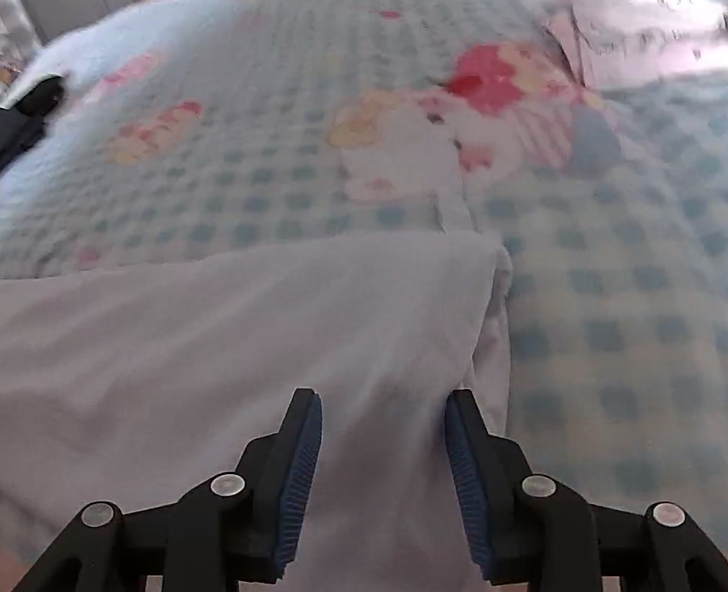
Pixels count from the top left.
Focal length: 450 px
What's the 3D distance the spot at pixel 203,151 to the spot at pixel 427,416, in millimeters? 308 mm
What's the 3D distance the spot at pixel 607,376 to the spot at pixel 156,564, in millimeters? 154 mm
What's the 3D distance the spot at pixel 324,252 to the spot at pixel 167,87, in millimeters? 468 mm
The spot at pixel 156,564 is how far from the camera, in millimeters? 64 mm
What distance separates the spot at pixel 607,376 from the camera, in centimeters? 14.6 cm
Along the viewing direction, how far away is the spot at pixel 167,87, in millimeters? 493 mm
